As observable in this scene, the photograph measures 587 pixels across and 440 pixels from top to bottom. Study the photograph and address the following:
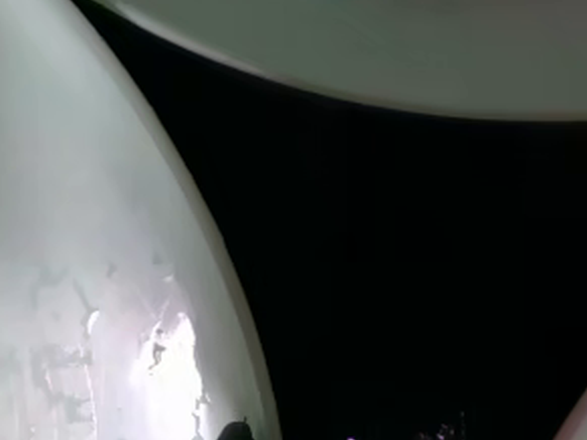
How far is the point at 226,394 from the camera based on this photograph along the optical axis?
10.0cm

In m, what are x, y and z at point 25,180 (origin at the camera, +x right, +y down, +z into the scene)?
(-0.044, -0.006, 0.106)

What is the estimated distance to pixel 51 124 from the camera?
0.102 m

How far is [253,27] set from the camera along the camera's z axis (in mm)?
87

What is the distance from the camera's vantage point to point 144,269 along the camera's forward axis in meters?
0.101

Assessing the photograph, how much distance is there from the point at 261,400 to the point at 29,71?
0.205 ft

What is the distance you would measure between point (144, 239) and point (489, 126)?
53 mm

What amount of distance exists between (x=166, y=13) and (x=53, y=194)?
0.118 ft

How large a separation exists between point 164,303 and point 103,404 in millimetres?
22

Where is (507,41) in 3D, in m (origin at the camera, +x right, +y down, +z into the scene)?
(0.026, -0.022, 0.084)

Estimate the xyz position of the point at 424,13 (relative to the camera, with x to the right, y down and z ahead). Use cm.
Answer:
(1.7, -2.6, 8.5)

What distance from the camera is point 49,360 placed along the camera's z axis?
0.109 m

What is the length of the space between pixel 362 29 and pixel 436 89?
1.3cm

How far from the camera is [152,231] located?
9.9 centimetres

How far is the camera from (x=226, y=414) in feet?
0.331

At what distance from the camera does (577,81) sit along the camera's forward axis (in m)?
0.081

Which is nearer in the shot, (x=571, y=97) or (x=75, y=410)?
(x=571, y=97)

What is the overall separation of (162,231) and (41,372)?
0.036m

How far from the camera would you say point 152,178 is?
0.098 metres
